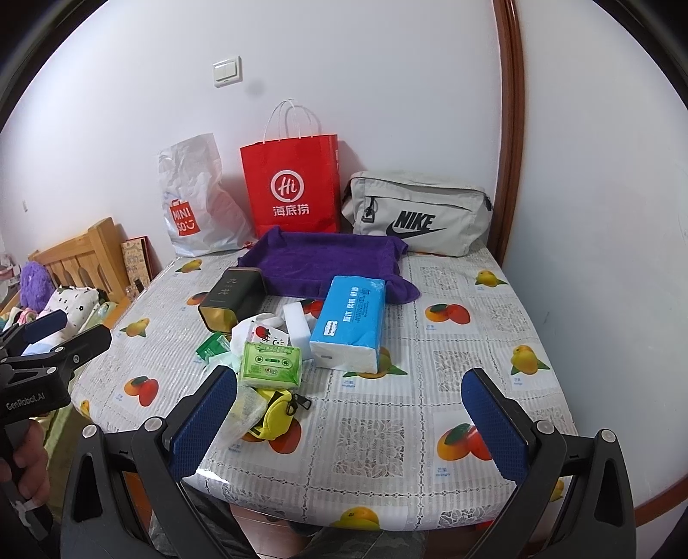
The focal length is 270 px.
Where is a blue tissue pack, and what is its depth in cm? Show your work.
Location: (347, 333)
Opposite edges: (317, 319), (381, 327)
Size in the image = sqrt((381 - 317)**2 + (327 - 319)**2) = 64 px
Real size ~ 8.8 cm
Distance = focal length * real size / size in the image = 270 * 8.8 / 64 = 37.1 cm
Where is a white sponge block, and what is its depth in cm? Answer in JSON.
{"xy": [297, 325], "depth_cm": 37.2}
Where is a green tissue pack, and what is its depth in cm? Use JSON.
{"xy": [268, 365], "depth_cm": 29.7}
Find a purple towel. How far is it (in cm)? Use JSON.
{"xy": [299, 265], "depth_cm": 58.9}
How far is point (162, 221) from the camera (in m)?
0.782
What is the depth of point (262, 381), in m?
0.290
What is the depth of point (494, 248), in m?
0.765
